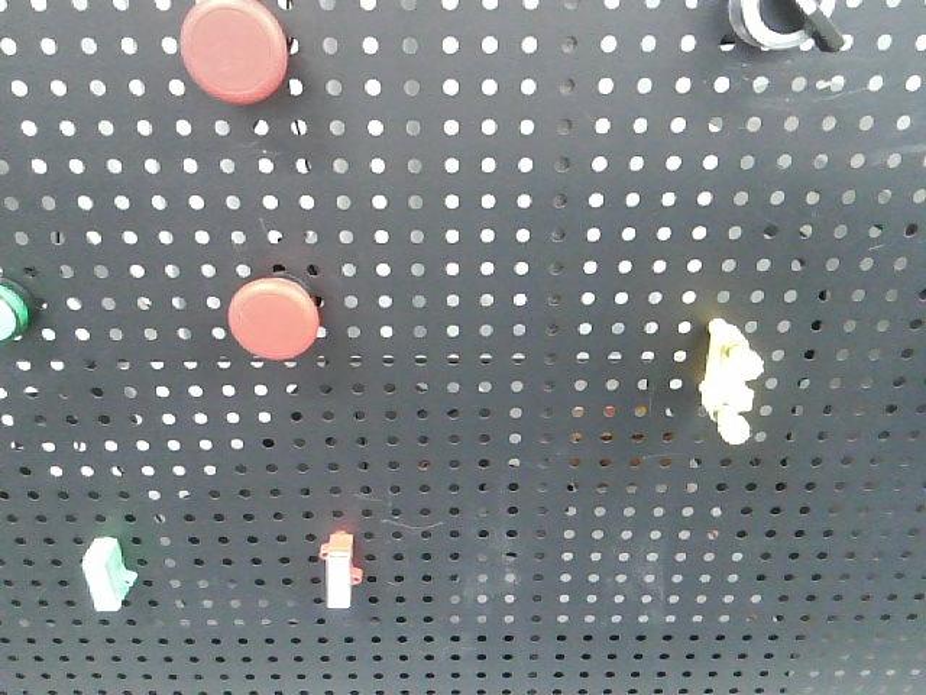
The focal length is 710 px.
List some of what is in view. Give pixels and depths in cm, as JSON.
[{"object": "green push button", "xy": [15, 310], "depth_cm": 31.7}, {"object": "green-white contact block", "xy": [106, 574], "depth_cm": 38.1}, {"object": "red-white contact block", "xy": [342, 574], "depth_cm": 38.3}, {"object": "black perforated pegboard panel", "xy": [347, 346], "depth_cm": 34.2}, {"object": "yellow-white contact block", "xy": [732, 364], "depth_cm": 30.9}]
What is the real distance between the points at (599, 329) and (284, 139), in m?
0.166
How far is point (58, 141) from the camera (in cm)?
29.7
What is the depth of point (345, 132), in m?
0.298
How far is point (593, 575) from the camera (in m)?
0.409
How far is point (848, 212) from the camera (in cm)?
31.8
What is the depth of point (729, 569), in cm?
40.6
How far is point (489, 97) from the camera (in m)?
0.294
